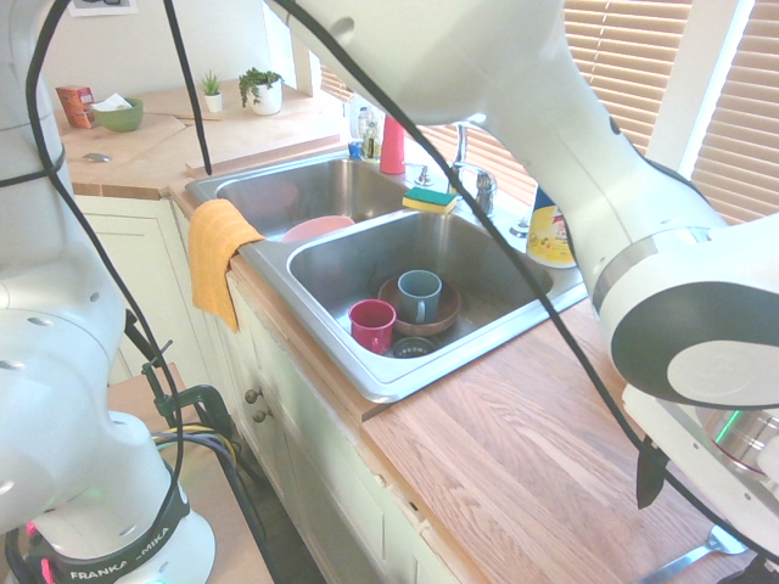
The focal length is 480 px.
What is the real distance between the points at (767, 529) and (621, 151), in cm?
27.7
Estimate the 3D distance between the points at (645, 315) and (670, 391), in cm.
4.4
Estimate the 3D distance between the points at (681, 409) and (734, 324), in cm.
18.6
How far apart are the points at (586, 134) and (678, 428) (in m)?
0.25
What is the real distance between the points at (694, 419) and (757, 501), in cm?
6.4
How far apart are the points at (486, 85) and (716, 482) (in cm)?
34.7
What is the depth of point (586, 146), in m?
0.30
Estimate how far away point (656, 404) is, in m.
0.40
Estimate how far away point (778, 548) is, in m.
0.32
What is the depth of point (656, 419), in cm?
40.4
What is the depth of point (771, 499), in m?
0.32
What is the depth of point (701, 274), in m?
0.24
